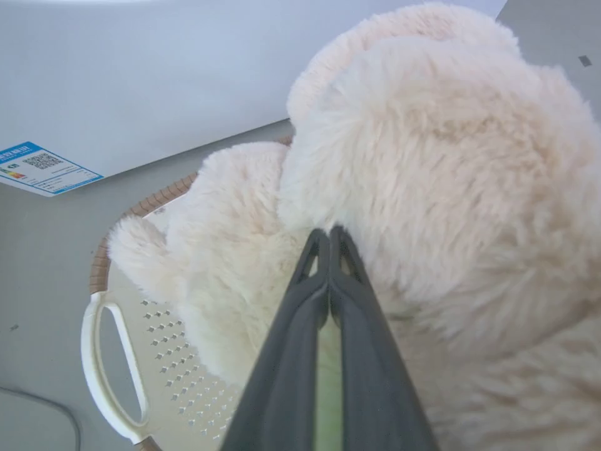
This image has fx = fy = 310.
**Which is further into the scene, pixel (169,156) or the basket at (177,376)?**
Pixel (169,156).

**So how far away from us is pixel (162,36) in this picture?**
256 mm.

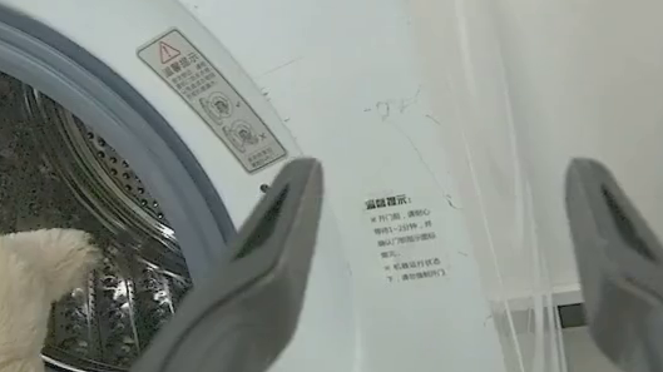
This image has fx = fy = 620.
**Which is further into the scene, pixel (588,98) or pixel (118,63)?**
Pixel (588,98).

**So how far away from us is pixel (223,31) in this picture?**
279 mm.

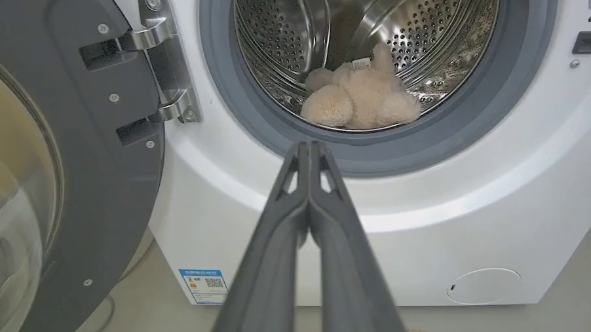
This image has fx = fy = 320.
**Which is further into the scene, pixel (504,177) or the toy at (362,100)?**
The toy at (362,100).

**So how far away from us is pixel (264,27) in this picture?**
670 mm.

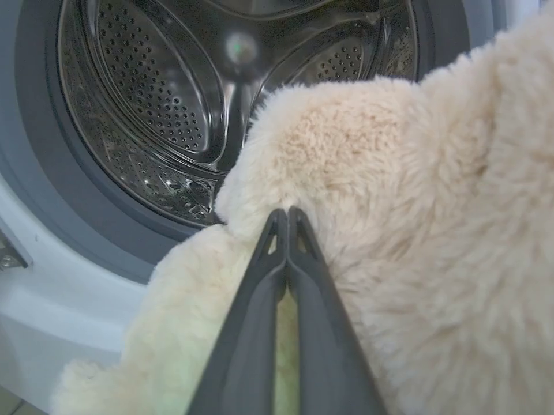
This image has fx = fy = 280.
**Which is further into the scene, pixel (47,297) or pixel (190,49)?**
Pixel (190,49).

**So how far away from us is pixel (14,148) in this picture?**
177 mm.

